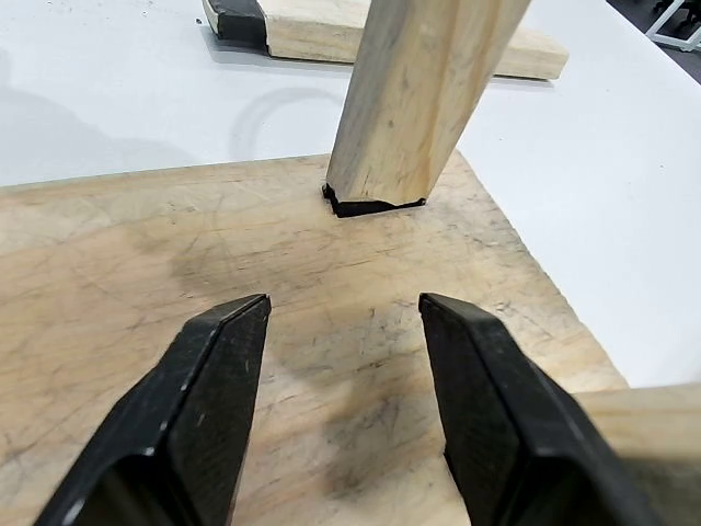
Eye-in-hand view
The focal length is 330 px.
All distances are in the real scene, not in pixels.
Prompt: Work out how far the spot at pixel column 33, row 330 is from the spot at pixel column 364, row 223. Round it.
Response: 4 inches

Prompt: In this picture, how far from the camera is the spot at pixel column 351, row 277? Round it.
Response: 5 inches

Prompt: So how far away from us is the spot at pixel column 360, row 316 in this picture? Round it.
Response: 5 inches

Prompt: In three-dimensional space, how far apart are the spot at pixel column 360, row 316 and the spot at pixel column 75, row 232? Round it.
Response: 4 inches

